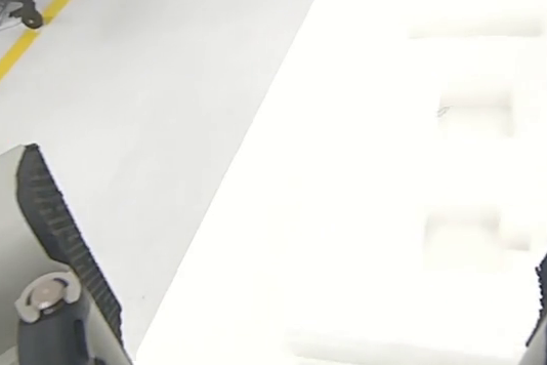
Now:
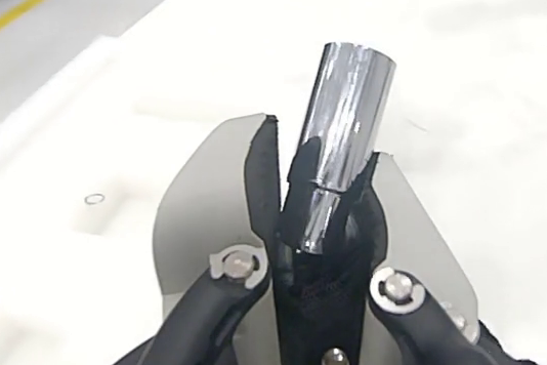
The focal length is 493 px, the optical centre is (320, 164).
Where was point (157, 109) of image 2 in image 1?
[430, 32]
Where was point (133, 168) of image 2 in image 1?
[445, 85]
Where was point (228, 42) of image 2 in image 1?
out of view
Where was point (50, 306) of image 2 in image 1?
[446, 198]
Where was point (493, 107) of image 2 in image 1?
out of view
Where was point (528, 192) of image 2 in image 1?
out of view
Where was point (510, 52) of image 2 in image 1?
out of view
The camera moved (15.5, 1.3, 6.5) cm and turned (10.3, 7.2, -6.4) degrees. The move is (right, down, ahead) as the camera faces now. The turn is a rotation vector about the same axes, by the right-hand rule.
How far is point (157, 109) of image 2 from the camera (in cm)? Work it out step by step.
Match in image 1: (430, 32)
Lens distortion: small
Corrected for the turn = (430, 32) rotated by (-10.3, -7.2, 6.4) degrees = (373, 134)
Disparity in x = 373 - 157 = 216 px
Pixels from centre = 373 - 320 = 53 px
Depth = (focal length * move right - pixels from centre * move ahead) / disparity = (493 * 15.5 - 53 * 6.5) / 216 = (7641.5 - 344.5) / 216 = 7297 / 216 = 33.8 cm
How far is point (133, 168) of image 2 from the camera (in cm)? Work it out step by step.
Match in image 1: (445, 85)
Lens distortion: small
Corrected for the turn = (445, 85) rotated by (-10.3, -7.2, 6.4) degrees = (383, 186)
Disparity in x = 383 - 133 = 250 px
Pixels from centre = 383 - 320 = 63 px
Depth = (focal length * move right - pixels from centre * move ahead) / disparity = (493 * 15.5 - 63 * 6.5) / 250 = (7641.5 - 409.5) / 250 = 7232 / 250 = 28.9 cm
